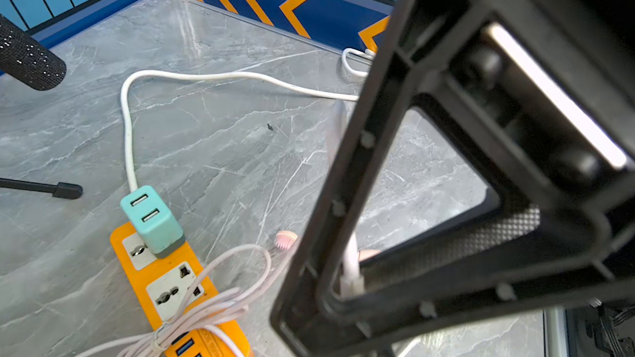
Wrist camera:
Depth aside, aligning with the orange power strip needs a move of 106 mm left and 148 mm down.
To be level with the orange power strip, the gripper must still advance 91 mm.
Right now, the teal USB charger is 222 mm from the gripper tips.
